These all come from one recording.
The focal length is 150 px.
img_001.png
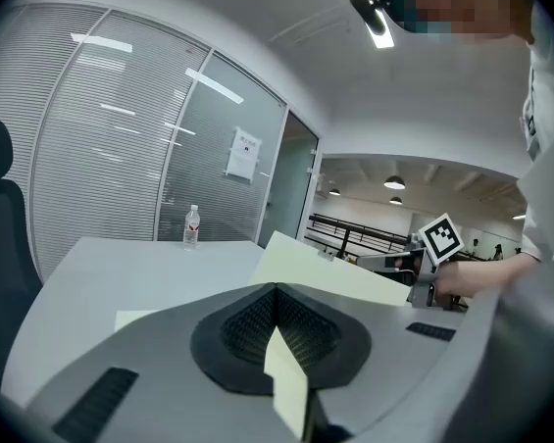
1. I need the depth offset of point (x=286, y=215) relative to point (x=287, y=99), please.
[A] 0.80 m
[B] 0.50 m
[A] 0.80 m
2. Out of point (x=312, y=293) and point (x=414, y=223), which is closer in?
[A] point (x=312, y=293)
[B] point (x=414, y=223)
[A] point (x=312, y=293)
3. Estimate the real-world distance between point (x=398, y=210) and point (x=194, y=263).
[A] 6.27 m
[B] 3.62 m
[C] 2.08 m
[A] 6.27 m
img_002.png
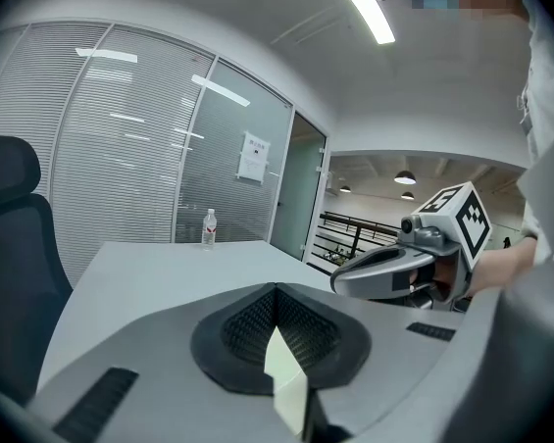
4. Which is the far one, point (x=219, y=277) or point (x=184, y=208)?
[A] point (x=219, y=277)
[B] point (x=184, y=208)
[B] point (x=184, y=208)
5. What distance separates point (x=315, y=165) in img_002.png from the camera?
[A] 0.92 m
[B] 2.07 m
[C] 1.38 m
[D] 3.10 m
[B] 2.07 m
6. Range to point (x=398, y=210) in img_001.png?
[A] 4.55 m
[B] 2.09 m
[A] 4.55 m
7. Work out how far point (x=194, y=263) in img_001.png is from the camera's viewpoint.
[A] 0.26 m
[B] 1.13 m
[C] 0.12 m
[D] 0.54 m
[D] 0.54 m
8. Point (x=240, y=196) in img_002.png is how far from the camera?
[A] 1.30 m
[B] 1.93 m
[A] 1.30 m
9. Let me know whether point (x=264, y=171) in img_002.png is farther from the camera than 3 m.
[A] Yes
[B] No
[B] No
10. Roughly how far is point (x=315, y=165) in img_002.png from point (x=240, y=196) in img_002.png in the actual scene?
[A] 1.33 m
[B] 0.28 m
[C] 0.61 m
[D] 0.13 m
[A] 1.33 m
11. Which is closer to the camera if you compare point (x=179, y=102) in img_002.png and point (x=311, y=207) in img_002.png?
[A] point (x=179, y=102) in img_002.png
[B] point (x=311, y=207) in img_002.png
[A] point (x=179, y=102) in img_002.png
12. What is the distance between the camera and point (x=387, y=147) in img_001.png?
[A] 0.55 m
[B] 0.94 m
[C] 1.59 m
[C] 1.59 m
